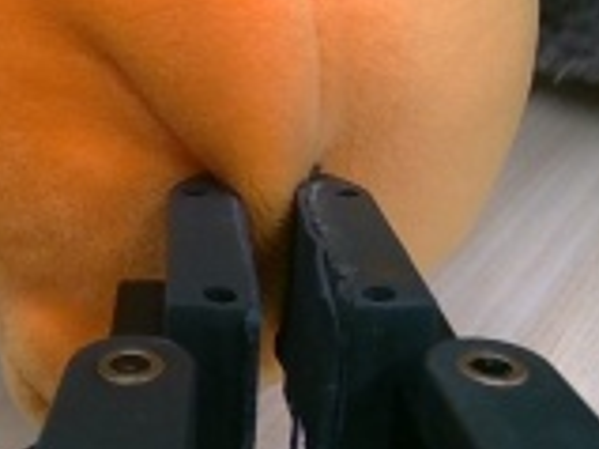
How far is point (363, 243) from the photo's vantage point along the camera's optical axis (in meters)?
0.090

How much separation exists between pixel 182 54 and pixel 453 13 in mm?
49

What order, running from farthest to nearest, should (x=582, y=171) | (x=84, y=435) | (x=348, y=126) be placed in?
(x=582, y=171), (x=348, y=126), (x=84, y=435)

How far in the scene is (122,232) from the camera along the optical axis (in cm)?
10.5

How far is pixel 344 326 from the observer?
7.8cm

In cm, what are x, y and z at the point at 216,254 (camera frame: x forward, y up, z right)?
(8.6, -0.3, -0.9)

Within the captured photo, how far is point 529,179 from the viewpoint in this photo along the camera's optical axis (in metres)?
0.221

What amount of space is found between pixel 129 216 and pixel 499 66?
65mm

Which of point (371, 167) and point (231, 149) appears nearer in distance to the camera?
point (231, 149)

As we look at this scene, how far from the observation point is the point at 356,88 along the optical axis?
10.8 cm

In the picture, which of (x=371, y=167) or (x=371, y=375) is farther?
(x=371, y=167)

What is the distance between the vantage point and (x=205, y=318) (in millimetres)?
77

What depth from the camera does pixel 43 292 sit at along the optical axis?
0.109m

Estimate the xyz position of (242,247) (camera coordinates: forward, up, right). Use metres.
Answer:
(0.088, -0.002, -0.006)

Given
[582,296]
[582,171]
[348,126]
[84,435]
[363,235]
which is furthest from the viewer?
[582,171]

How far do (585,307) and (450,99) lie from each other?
0.095m

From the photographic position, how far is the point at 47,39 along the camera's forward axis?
94 millimetres

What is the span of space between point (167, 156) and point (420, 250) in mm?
58

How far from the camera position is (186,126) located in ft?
0.322

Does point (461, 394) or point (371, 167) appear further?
point (371, 167)

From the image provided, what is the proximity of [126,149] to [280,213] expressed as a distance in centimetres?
2.1

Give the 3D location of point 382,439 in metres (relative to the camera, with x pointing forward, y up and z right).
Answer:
(0.080, -0.020, 0.008)

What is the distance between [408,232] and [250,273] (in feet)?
0.192
